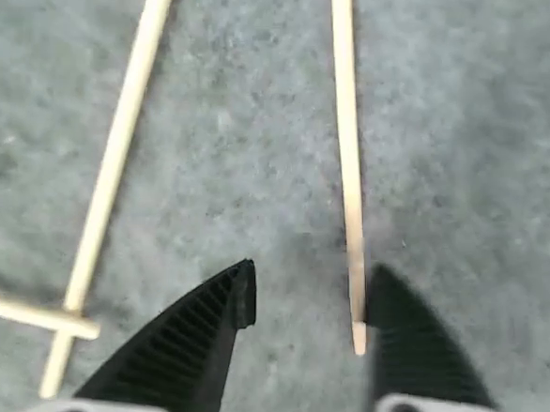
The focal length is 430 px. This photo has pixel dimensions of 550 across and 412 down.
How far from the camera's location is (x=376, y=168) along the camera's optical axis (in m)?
0.148

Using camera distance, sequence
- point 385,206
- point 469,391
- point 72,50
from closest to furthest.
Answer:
point 469,391
point 72,50
point 385,206

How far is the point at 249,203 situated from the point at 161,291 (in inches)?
1.76

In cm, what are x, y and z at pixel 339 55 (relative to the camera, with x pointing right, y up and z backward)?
(2.0, 4.6, -13.1)

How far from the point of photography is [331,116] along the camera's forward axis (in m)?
0.140

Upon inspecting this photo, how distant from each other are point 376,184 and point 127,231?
0.286ft

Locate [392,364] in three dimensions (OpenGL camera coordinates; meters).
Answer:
(0.024, -0.033, -0.089)

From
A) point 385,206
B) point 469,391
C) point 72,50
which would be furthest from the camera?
point 385,206

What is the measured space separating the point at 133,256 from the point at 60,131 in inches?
1.82

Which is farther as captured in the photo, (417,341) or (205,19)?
(205,19)

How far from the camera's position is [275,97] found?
0.136 meters

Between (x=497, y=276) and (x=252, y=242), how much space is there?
9.9cm

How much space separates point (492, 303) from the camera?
174 millimetres

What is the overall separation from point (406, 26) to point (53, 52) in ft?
0.348

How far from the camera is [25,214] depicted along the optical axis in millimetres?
138

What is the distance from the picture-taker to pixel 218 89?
5.23 inches

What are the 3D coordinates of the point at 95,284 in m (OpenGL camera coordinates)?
(-0.062, -0.027, -0.148)

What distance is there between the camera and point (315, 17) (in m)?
0.129

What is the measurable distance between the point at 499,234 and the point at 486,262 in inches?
0.48

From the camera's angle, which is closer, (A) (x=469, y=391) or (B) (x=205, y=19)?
(A) (x=469, y=391)

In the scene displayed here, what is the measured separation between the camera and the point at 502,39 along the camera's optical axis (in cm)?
13.9

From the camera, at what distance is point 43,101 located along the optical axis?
0.127 m
